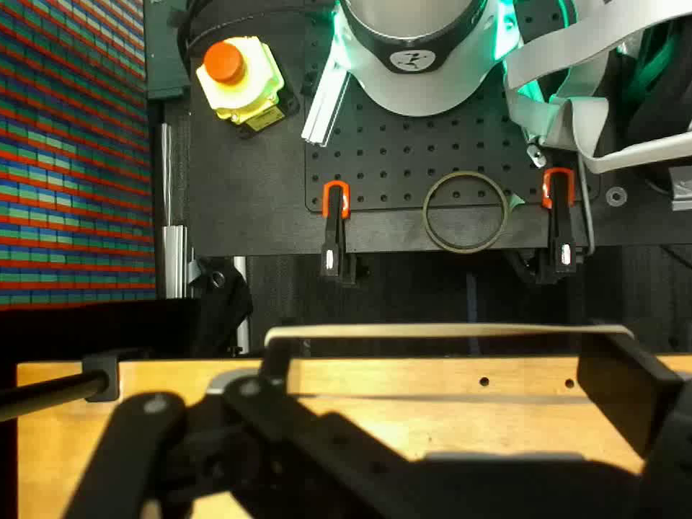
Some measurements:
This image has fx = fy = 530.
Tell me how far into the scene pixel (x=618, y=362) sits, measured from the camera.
About 14.0 centimetres.
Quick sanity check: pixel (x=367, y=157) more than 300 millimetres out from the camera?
Yep
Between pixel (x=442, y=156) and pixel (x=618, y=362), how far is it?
Around 42.3 centimetres.
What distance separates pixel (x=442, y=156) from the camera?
54.1 centimetres, roughly.
